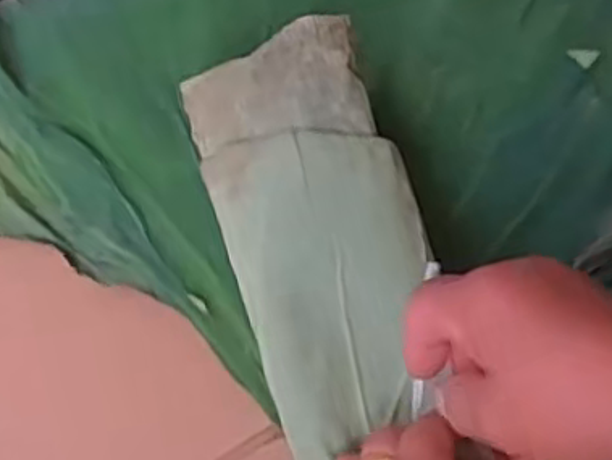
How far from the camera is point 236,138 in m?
0.45

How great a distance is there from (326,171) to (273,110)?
38mm

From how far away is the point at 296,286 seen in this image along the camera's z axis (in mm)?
436

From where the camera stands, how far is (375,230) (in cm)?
43.8

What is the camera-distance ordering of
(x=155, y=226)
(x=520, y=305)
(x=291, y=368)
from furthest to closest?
(x=155, y=226) → (x=291, y=368) → (x=520, y=305)

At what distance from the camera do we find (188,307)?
1.557 ft

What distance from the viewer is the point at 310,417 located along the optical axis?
16.84 inches

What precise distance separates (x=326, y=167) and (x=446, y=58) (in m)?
0.13

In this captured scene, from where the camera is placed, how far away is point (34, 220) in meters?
0.50

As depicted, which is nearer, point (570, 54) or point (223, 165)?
point (223, 165)

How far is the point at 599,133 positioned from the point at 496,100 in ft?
0.19

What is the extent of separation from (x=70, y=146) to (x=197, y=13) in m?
0.11

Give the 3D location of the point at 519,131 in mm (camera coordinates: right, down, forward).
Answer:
(116, -54, 513)

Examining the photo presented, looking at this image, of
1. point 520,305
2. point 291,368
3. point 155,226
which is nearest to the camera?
point 520,305

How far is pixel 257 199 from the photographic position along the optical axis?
0.44m

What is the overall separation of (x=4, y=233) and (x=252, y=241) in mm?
145

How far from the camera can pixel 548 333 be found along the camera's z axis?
0.31 metres

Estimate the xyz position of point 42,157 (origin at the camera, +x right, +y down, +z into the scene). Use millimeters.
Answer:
(-141, -39, 517)

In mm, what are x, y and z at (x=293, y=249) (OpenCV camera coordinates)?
(-6, 9, 436)

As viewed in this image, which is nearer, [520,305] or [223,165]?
[520,305]

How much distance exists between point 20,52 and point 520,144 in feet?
0.93

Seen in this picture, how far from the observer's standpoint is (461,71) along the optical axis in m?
0.53

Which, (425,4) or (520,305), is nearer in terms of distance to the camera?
(520,305)
